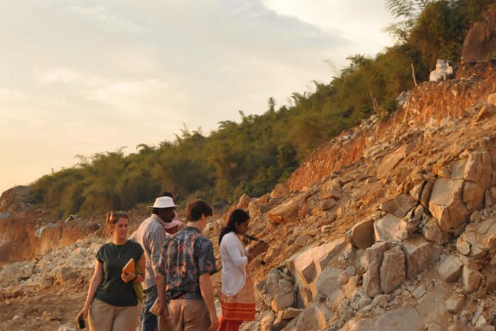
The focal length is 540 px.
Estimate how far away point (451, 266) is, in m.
4.84
